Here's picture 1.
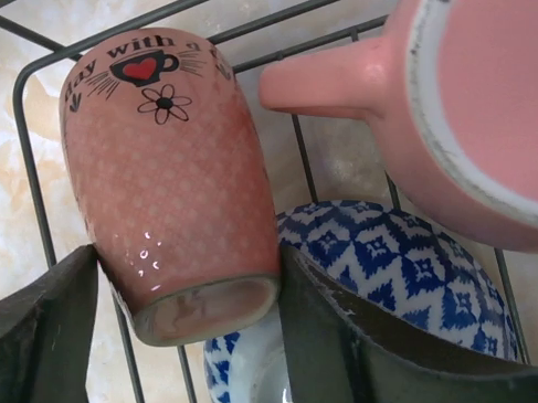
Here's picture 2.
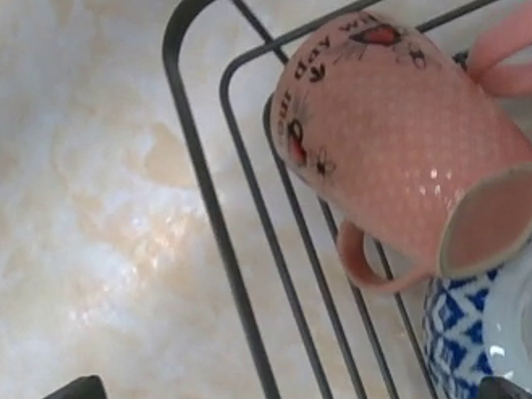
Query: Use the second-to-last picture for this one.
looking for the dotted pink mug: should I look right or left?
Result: left
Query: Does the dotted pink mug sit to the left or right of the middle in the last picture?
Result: right
